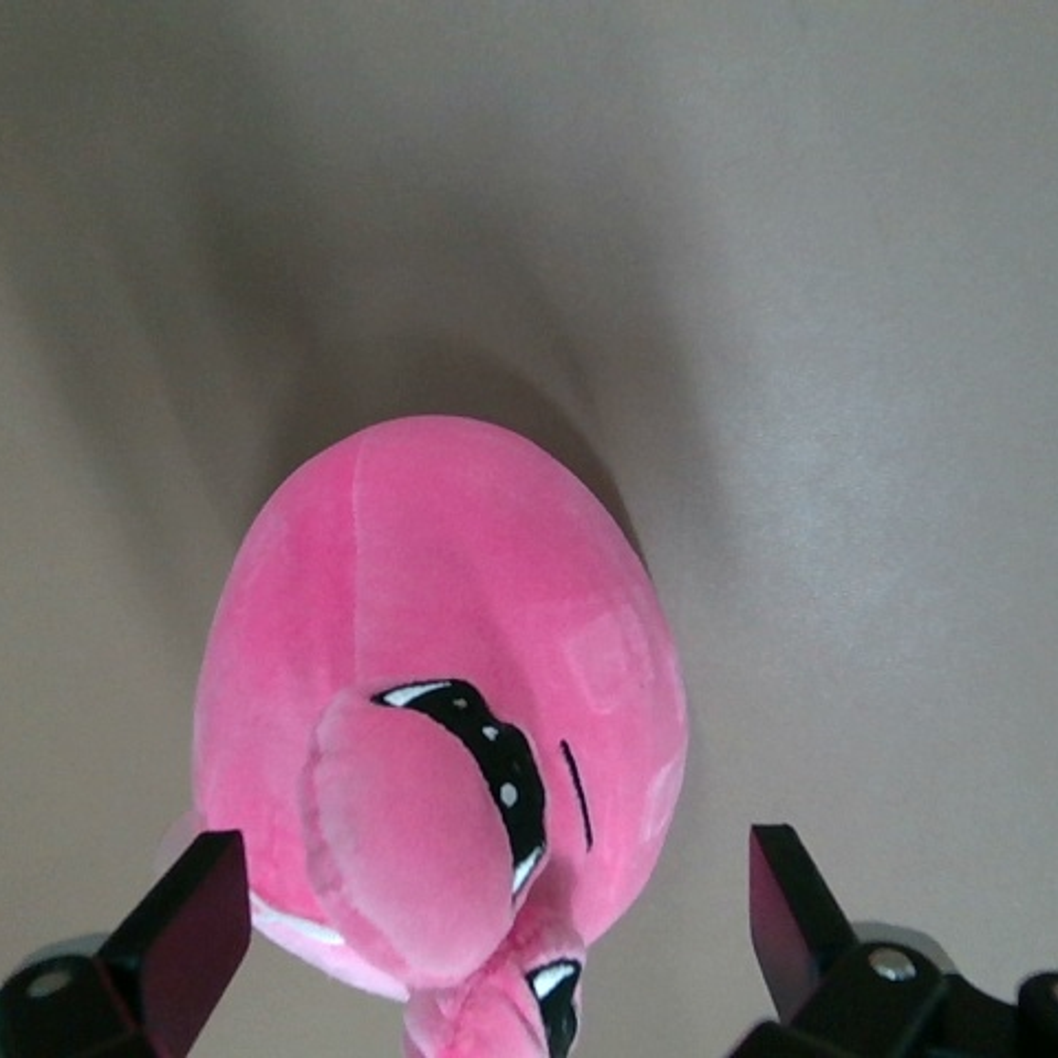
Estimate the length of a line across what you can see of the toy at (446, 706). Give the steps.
Physical size ≈ 15.7 cm
Edge pixels: (338, 978), (547, 456)
Size in the image = √((547 − 338)² + (978 − 456)²) = 562 px
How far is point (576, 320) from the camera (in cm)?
31.4
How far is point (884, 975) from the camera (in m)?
0.102
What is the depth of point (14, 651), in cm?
37.8
